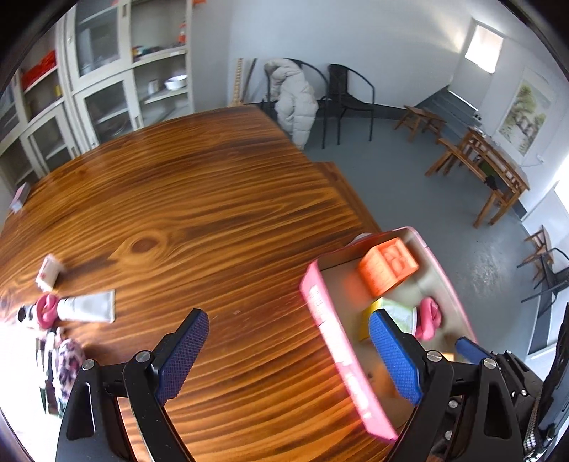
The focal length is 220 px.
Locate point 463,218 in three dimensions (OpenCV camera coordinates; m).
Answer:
(1.756, -0.314, 1.664)

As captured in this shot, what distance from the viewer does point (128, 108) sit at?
0.91 meters

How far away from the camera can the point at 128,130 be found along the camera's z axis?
3.595 ft

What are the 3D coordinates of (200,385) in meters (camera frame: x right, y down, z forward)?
(-0.096, 0.149, 0.194)

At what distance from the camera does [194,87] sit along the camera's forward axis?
1.31 metres

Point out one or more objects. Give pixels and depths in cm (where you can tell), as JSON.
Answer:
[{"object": "white tube", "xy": [87, 310]}, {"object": "bin", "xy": [322, 316], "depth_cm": 22.7}, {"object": "patterned pouch", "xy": [69, 359]}, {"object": "small white packet", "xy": [48, 274]}]

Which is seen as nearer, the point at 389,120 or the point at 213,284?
the point at 213,284

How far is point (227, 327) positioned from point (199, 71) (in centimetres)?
191.3

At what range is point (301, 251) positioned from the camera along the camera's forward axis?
0.31 metres

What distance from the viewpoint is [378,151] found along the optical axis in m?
1.99

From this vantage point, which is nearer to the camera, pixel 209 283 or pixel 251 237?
pixel 209 283

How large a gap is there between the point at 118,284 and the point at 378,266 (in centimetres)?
35.0

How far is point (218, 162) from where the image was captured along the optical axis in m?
0.39

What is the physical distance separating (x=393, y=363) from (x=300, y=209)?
294mm

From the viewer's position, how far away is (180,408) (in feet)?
0.57

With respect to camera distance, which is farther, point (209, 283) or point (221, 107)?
point (221, 107)

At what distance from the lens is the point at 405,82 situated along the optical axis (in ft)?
6.87

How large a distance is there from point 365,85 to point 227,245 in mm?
2671
